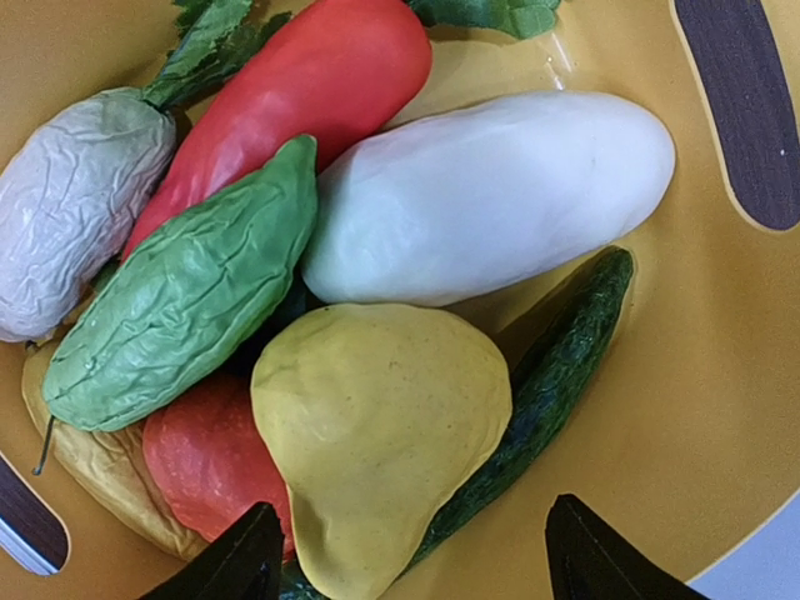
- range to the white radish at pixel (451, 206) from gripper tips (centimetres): 7.8
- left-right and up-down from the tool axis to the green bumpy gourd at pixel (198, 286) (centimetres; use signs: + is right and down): -5.1, -5.2
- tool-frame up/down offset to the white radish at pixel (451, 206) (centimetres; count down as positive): -6.6
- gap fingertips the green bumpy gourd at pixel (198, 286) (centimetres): 7.6
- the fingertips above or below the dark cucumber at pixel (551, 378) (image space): below
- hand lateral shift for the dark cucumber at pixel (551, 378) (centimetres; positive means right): 5.0
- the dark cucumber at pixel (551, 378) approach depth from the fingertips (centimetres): 5.7
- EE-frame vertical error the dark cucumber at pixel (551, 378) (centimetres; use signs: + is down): -0.4
